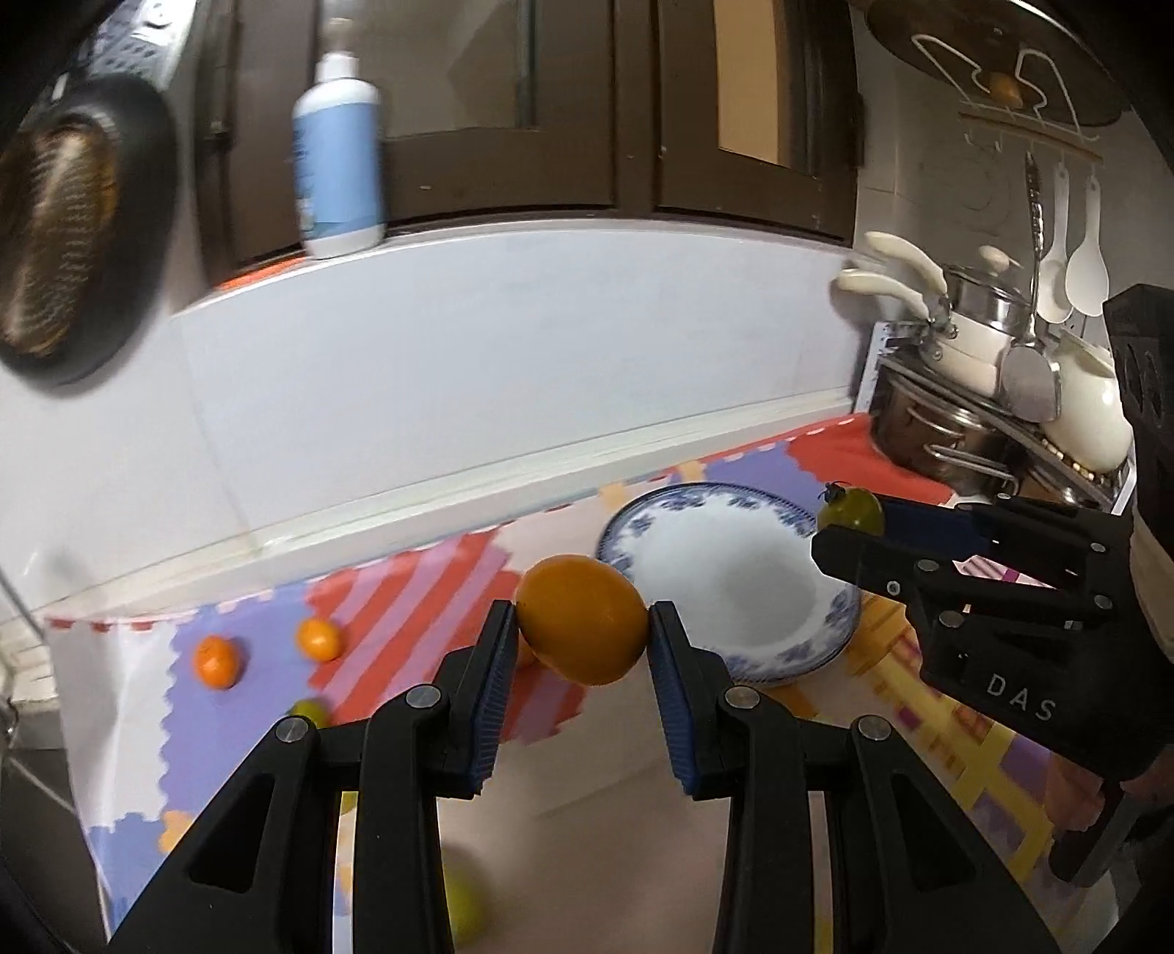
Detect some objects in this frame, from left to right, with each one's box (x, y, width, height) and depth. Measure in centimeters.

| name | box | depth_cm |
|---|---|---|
| blue and white plate | [597, 483, 263, 201] | 34.8 |
| stainless steel pot | [872, 374, 146, 122] | 41.7 |

